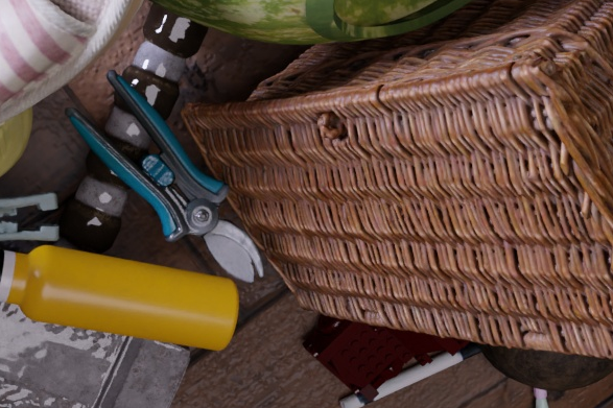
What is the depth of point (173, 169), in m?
0.544
